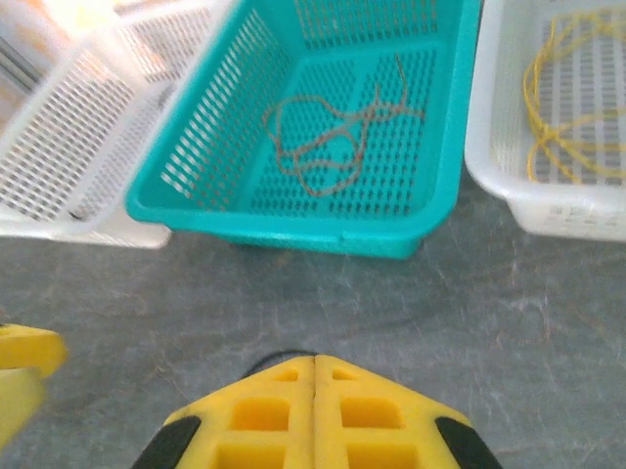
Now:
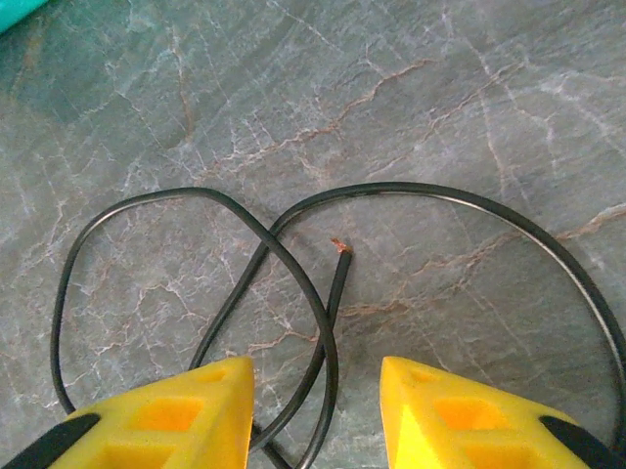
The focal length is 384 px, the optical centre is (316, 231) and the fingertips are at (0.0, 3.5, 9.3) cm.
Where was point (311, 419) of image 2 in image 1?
out of view
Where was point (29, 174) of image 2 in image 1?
[250, 310]
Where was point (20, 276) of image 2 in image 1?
[216, 355]
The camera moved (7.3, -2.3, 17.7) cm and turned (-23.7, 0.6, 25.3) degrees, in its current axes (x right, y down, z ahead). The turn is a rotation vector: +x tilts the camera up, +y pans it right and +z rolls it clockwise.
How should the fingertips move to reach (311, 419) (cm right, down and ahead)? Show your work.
Match in image 1: out of view, so can't triangulate
Depth ≈ 11.7 cm
Right of the camera = (x − centre x) × depth ÷ focal length = (311 − 316) × 11.7 ÷ 384 = -0.2 cm
Down from the camera = (y − centre y) × depth ÷ focal length = (419 − 231) × 11.7 ÷ 384 = 5.7 cm
Offset = (right, down, depth) − fingertips = (-0.2, 5.7, 11.7) − (0.0, 3.5, 9.3) = (-0.2, 2.2, 2.4) cm
Between the fingers? no
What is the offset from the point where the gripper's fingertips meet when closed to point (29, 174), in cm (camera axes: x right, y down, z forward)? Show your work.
Match in image 1: (250, 310)
Lens distortion: small
With the camera's turn undone = (250, 310) rotated by (23.7, -0.6, -25.3) degrees = (252, 176)
Disparity in x = 252 − 29 = 223 px
Pixels from centre = 252 − 316 = -64 px
Depth = (focal length × move right − pixels from centre × move ahead) ÷ disparity = (384 × 7.3 − (-64) × 17.7) ÷ 223 = (2803.2 − (-1132.8)) ÷ 223 = 3936 ÷ 223 = 17.7 cm
Right of the camera ≈ -13.4 cm
Down from the camera ≈ -2.7 cm
Offset = (right, down, depth) − fingertips = (-13.4, -2.7, 17.7) − (0.0, 3.5, 9.3) = (-13.4, -6.2, 8.4) cm
Between the fingers? no
